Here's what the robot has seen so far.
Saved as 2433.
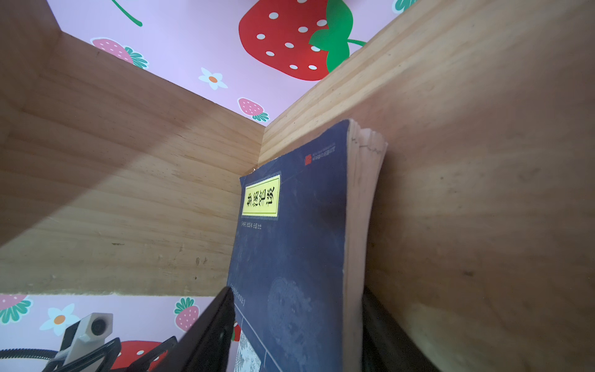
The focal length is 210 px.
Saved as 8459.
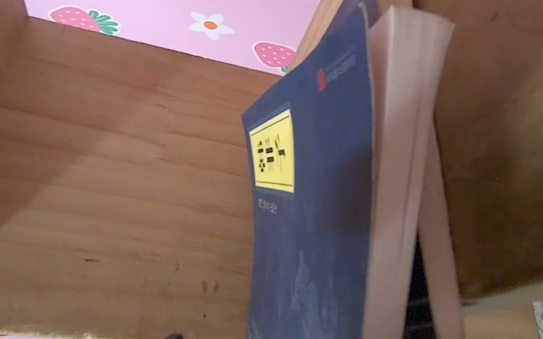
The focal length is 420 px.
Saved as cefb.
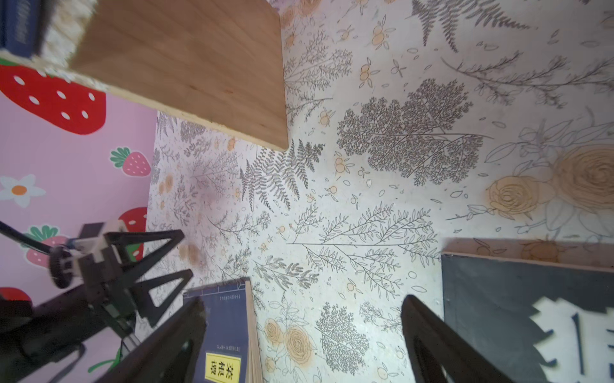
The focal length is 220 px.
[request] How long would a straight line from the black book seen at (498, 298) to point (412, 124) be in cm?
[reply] 14.2
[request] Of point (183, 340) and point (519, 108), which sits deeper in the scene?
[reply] point (519, 108)
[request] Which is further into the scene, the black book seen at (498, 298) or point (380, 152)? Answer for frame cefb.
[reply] point (380, 152)
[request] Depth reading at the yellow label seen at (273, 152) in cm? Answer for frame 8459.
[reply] 16.3
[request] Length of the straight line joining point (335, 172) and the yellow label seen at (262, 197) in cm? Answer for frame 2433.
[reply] 9.9
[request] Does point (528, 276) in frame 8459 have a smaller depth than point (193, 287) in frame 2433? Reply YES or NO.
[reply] YES
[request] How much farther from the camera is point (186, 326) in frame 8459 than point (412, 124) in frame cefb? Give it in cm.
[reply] 6.4
